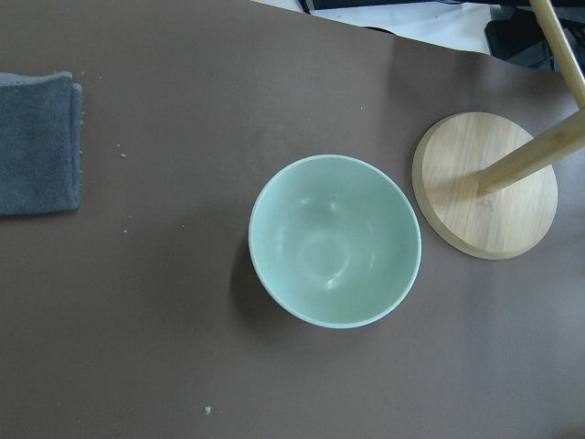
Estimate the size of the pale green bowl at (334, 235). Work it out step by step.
Physical span ≈ 13.3 cm
Edges: (335, 155), (335, 327)
Span in pixels = 327 − 155 = 172 px
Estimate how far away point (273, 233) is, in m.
0.345
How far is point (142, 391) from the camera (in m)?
0.321
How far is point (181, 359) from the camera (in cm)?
33.2
